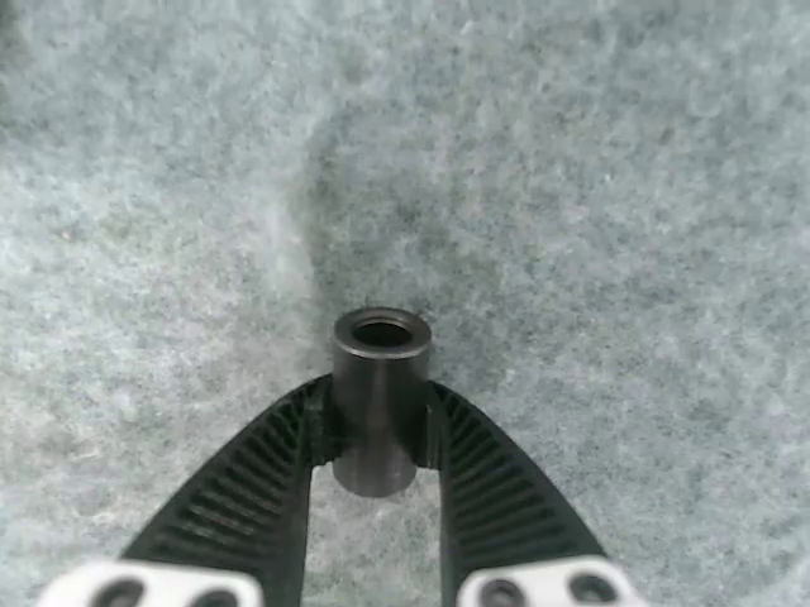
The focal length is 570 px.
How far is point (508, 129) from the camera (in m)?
0.117
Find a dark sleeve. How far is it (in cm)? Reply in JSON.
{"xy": [380, 380], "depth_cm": 10.6}
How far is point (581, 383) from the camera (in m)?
0.130
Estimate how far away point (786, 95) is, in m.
0.115
